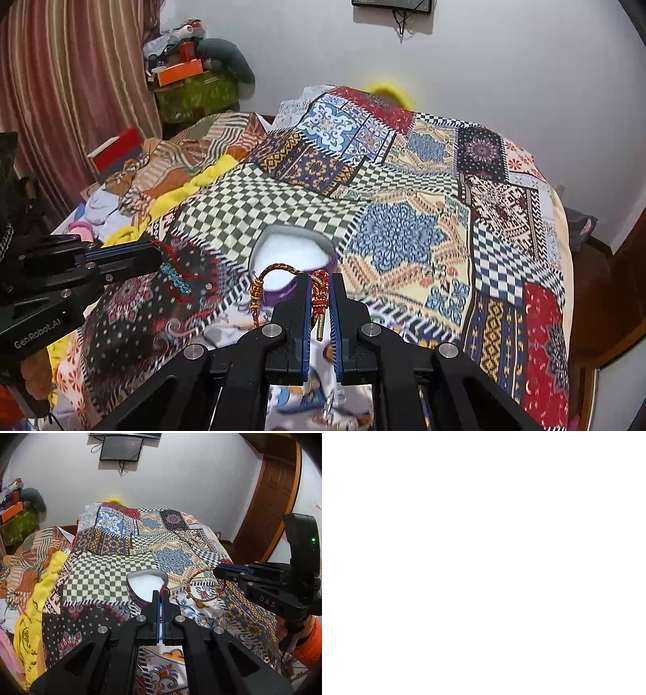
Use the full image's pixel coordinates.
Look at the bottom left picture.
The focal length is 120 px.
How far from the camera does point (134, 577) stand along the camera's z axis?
29.8 centimetres

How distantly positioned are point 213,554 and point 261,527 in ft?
5.48

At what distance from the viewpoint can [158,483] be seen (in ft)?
3.90

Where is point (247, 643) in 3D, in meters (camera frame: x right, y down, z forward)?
(0.158, 0.148, 0.149)

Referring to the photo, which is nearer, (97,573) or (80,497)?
(97,573)

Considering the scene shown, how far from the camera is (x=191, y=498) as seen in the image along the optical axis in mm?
1410

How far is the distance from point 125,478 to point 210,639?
1.43m

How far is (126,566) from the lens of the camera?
13.62 inches

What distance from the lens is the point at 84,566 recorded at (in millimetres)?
296

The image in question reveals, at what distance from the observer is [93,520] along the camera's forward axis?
469 mm

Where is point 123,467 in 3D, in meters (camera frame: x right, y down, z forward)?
(-0.399, -0.993, 0.954)

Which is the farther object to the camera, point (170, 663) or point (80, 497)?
point (80, 497)

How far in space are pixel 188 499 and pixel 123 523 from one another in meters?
1.19

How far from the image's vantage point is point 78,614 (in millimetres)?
208

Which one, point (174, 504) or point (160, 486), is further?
point (174, 504)

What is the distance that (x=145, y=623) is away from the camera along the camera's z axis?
76mm

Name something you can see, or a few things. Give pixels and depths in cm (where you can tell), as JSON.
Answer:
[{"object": "thin red cord bracelet", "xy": [163, 588]}, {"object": "wooden door", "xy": [269, 499]}, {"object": "patterned bedspread", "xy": [113, 561], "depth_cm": 34.9}, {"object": "dark screen", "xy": [120, 448]}, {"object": "heart-shaped box", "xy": [147, 583], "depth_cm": 28.8}]

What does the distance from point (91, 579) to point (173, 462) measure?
4.695ft
